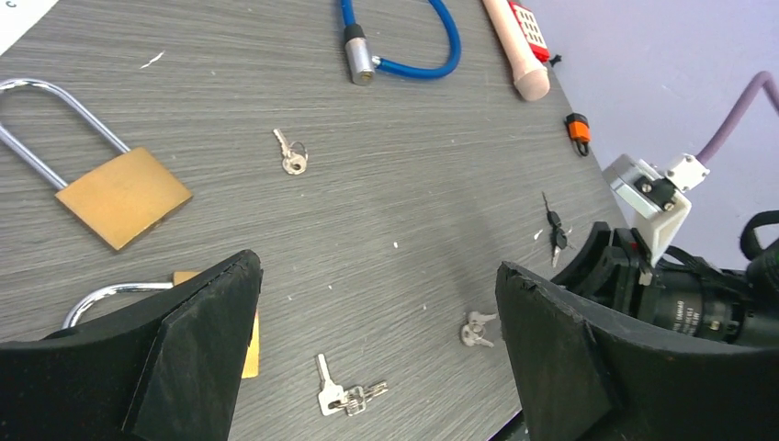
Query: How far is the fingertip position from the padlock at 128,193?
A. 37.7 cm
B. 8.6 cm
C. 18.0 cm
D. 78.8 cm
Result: C
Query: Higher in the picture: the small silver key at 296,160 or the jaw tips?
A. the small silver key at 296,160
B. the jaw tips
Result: A
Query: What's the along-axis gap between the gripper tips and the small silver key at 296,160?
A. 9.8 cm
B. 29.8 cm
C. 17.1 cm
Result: C
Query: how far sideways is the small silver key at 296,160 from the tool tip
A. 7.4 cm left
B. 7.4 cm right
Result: A
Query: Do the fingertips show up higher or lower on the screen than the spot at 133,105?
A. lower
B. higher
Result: A
